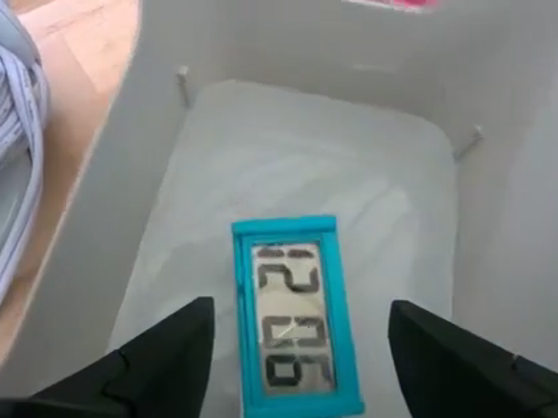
(1) Sideways and up-down adjustment to point the claw at the white bin at column 501, row 65?
Solution: right: 7.7 cm / up: 6.3 cm
(2) How far forward until the jaws are level with the white bin at column 501, row 65?
Solution: 6.9 cm
(3) How far forward must the end effector still travel before its fingertips draw even with the small blue digital clock at column 296, row 341?
Solution: 1.4 cm
(4) Tell me the up/down offset of the small blue digital clock at column 296, row 341 relative to the end effector's line of sight in the wrist image.
Solution: down: 1.6 cm
